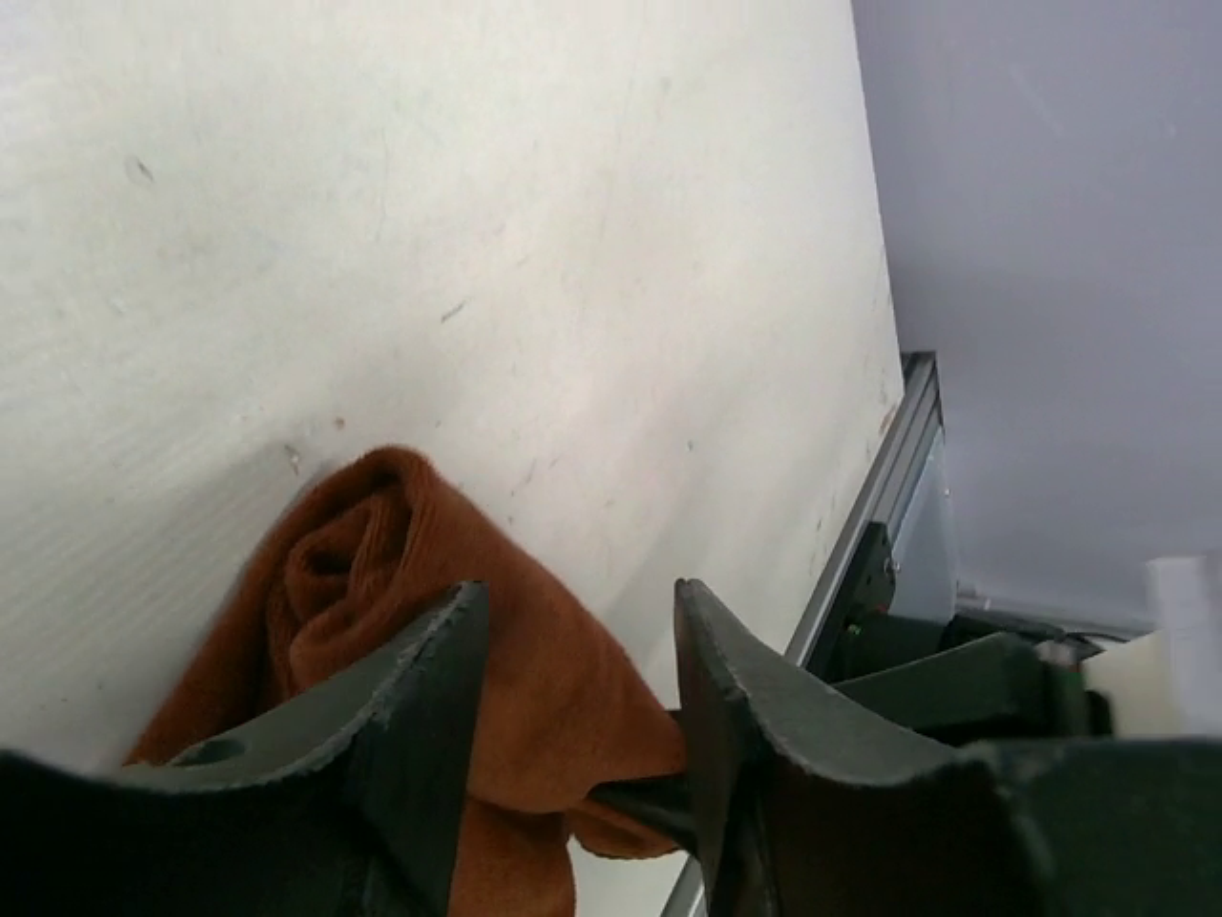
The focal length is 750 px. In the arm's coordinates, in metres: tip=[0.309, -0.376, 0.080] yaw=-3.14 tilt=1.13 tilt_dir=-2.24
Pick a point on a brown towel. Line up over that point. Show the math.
Brown towel: at (384, 535)
Where the gripper would land: (459, 565)
Error right in the image ~ -0.013 m
Error up in the image ~ 0.007 m
Image right, in the arm's axes = (cos(yaw), sin(yaw)) = (cos(-3.14), sin(-3.14)) = (-1.000, -0.002)
Image up, in the arm's axes = (-sin(yaw), cos(yaw)) = (0.002, -1.000)
Move = error right * image right + error up * image up = -0.013 * (-1.000, -0.002) + 0.007 * (0.002, -1.000) = (0.013, -0.007) m
Goal = tip + move = (0.309, -0.376) + (0.013, -0.007) = (0.322, -0.383) m
Length of the move = sqrt(0.013**2 + (-0.007)**2) = 0.015 m
Lined up before the move (within 0.02 m)? 0.015 < 0.02, so yes
